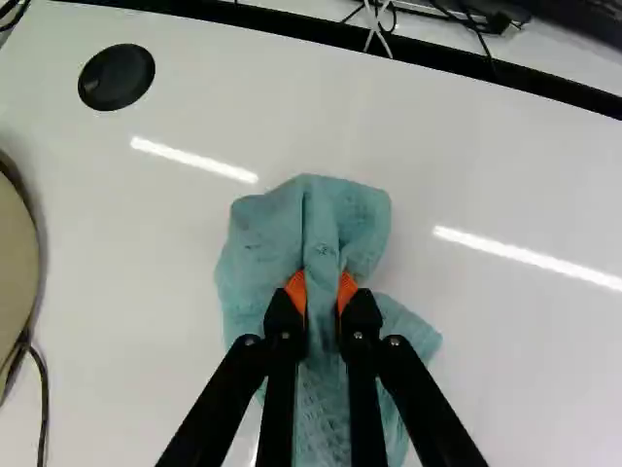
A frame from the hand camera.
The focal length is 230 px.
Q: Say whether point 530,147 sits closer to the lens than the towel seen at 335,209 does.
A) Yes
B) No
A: B) No
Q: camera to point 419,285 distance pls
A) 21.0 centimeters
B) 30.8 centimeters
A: A) 21.0 centimeters
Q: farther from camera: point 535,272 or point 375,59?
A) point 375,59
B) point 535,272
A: A) point 375,59
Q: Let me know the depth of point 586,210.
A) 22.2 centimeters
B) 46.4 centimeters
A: A) 22.2 centimeters
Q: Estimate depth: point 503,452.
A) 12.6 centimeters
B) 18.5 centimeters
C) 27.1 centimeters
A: B) 18.5 centimeters
